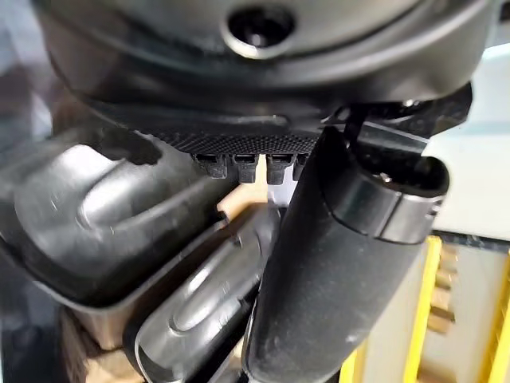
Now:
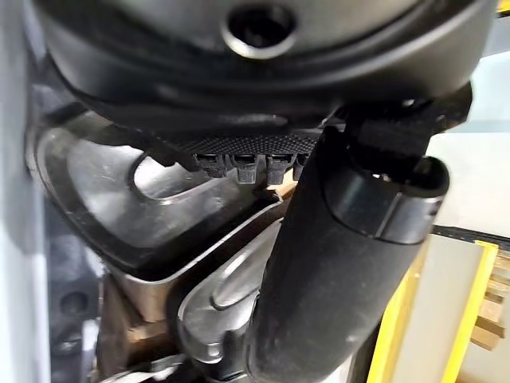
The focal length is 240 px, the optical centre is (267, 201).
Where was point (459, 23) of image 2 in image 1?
on the gripper
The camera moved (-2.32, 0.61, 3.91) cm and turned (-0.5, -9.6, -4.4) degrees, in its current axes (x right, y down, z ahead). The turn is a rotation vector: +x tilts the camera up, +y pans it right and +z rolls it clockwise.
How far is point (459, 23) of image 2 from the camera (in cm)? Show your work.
Match in image 1: it moves with the camera, so can't triangulate
Depth by eye ≈ 3.9 cm
